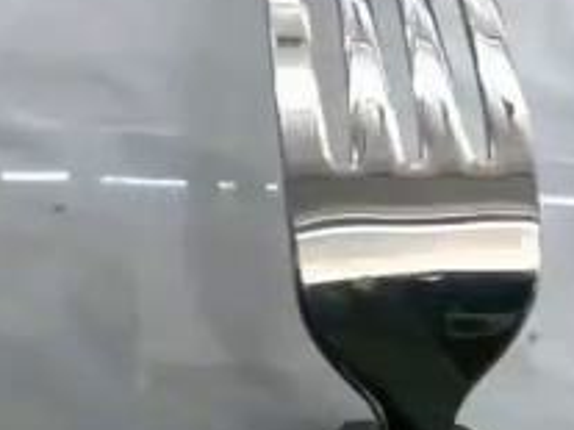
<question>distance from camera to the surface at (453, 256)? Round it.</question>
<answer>Around 10 cm.</answer>
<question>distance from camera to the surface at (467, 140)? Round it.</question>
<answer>Around 10 cm.</answer>
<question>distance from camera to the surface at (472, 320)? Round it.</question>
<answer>Around 10 cm.</answer>
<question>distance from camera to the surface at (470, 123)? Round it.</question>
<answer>Around 10 cm.</answer>
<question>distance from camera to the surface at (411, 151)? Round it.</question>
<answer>Around 10 cm.</answer>
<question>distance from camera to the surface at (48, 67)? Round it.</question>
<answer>Around 11 cm.</answer>
